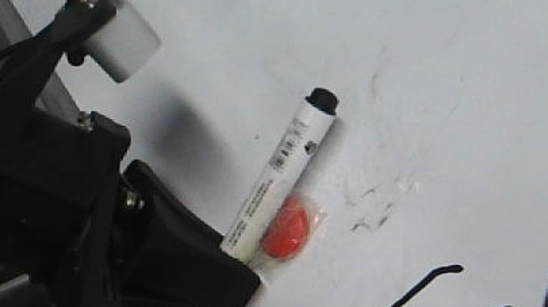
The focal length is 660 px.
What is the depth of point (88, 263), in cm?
23.3
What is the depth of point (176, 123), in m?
0.39
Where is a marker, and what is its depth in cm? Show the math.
Location: (315, 114)
Opposite edges: (233, 256), (329, 91)
Span in pixels = √((329 - 233)² + (256 - 91)²) = 191 px
Actual span ≈ 8.8 cm
Distance from the camera = focal length × actual span / span in pixels = 660 × 8.8 / 191 = 30.4 cm
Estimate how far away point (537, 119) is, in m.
0.26
